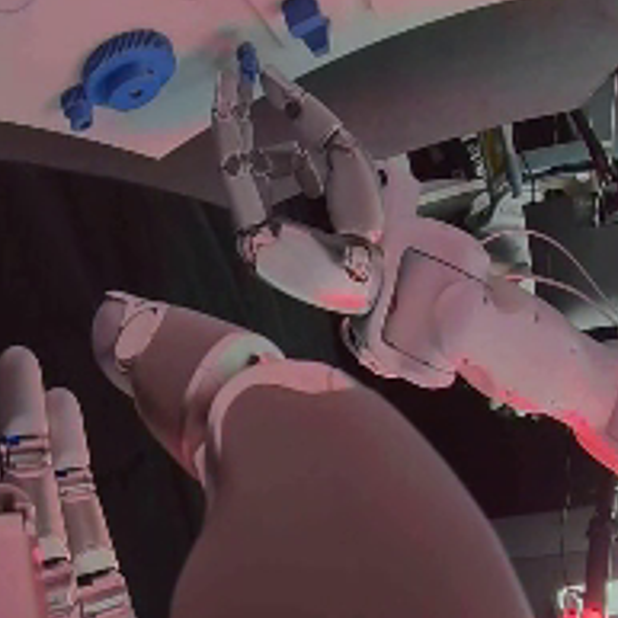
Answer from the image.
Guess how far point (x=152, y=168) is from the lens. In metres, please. 0.466 m or so.
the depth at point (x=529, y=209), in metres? 1.406 m from the camera.
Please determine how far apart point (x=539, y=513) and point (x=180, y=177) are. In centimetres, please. roughly 231.2 cm
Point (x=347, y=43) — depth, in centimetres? Depth: 34.6 cm.
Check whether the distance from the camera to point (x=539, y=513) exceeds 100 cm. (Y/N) Y
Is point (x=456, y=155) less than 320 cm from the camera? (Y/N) Y
